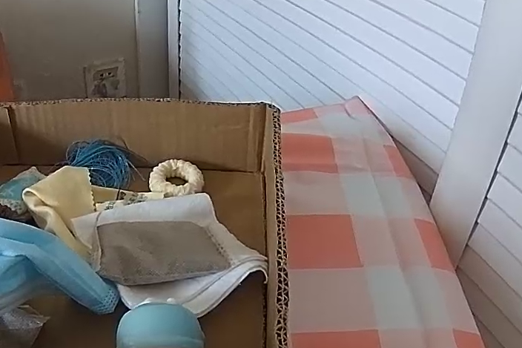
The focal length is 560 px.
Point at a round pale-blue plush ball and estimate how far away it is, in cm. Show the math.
Pixel: (159, 332)
Edges: (116, 330), (204, 336)
Size in the image = √((204 - 116)² + (336 - 330)²) = 88 px
Physical size ≈ 4.6 cm
Distance from the camera = focal length · physical size / size in the image = 560 · 4.6 / 88 = 29.3 cm
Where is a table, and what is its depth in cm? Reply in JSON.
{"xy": [389, 262], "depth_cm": 38.9}
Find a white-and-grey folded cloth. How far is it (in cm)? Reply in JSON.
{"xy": [174, 254], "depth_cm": 33.5}
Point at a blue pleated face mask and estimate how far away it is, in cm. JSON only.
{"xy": [11, 251], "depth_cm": 26.5}
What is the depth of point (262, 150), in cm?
44.3
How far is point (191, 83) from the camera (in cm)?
103.6
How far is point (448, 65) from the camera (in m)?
0.435
